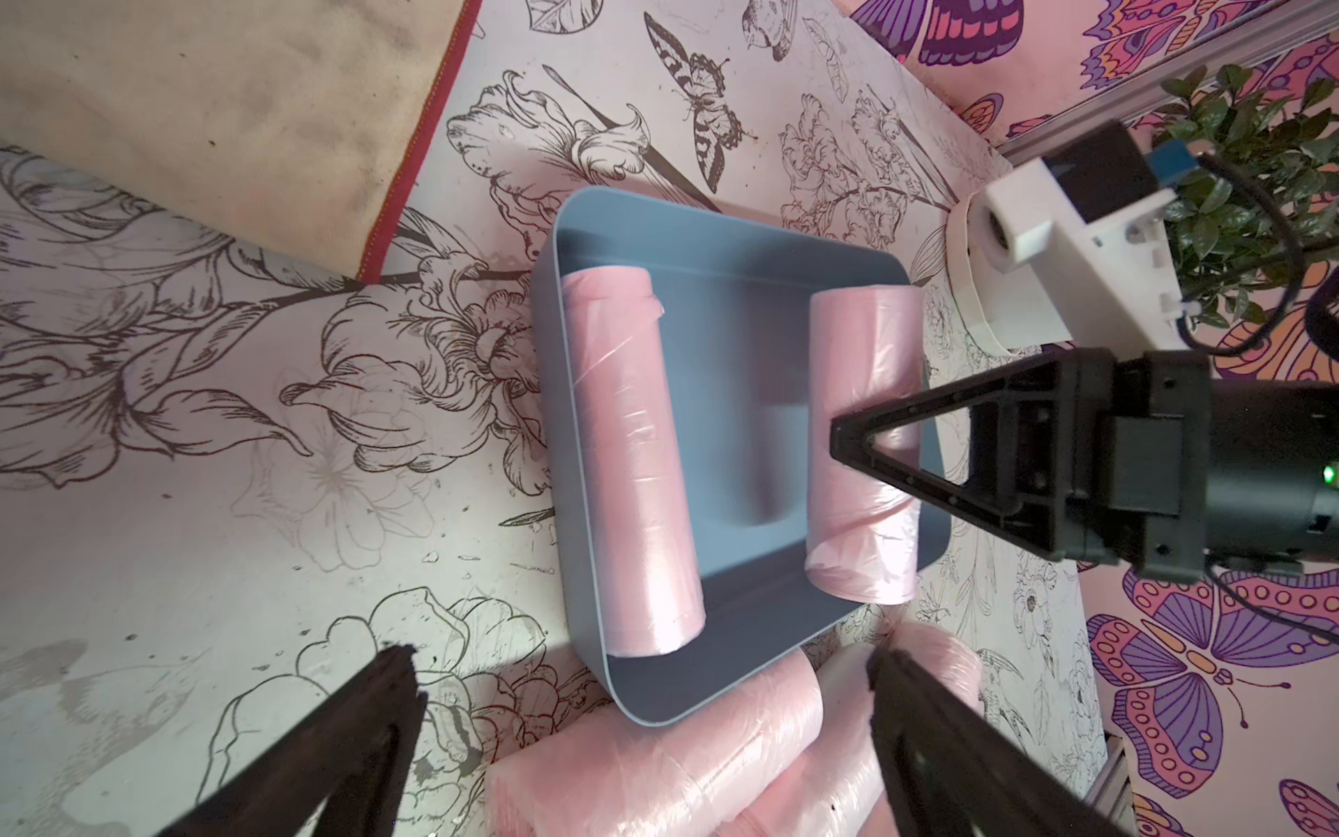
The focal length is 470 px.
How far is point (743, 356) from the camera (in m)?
0.267
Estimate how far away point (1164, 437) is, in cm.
13.9
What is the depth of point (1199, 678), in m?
0.535
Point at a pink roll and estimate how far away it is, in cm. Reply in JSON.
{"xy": [653, 614], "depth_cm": 16.0}
